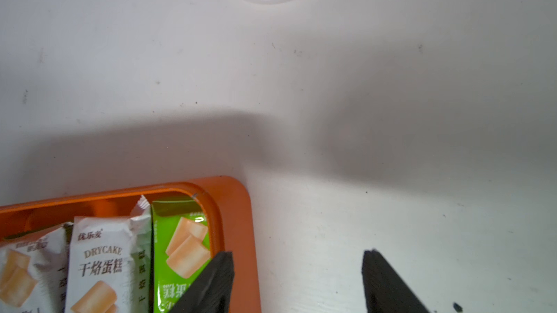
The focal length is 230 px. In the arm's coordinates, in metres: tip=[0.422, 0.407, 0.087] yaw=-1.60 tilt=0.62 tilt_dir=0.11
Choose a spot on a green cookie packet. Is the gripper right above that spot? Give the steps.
Green cookie packet: at (182, 255)
Where the gripper would land: (306, 223)
Gap right in the picture ≈ -0.066 m
Gap up in the picture ≈ -0.009 m
Picture right, in the arm's axes = (cos(yaw), sin(yaw)) = (cos(-1.60), sin(-1.60)) = (-0.029, -1.000)
Picture up, in the arm's axes = (-sin(yaw), cos(yaw)) = (1.000, -0.029)
Move = gap right * picture right + gap up * picture up = -0.066 * (-0.029, -1.000) + (-0.009) * (1.000, -0.029) = (-0.007, 0.066) m
Goal = tip + move = (0.422, 0.407) + (-0.007, 0.066) = (0.415, 0.473) m
Distance to move = sqrt((-0.007)^2 + 0.066^2) = 0.066 m
Lined up (within 0.02 m)? 0.066 >= 0.02, so no
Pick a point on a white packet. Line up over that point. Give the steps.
White packet: at (106, 310)
Where the gripper would land: (306, 223)
Gap right in the picture ≈ -0.105 m
Gap up in the picture ≈ -0.035 m
Picture right, in the arm's axes = (cos(yaw), sin(yaw)) = (cos(-1.60), sin(-1.60)) = (-0.029, -1.000)
Picture up, in the arm's axes = (-sin(yaw), cos(yaw)) = (1.000, -0.029)
Move = gap right * picture right + gap up * picture up = -0.105 * (-0.029, -1.000) + (-0.035) * (1.000, -0.029) = (-0.032, 0.106) m
Goal = tip + move = (0.422, 0.407) + (-0.032, 0.106) = (0.390, 0.513) m
Distance to move = sqrt((-0.032)^2 + 0.106^2) = 0.111 m
Lined up already (within 0.02 m)? 0.111 >= 0.02, so no
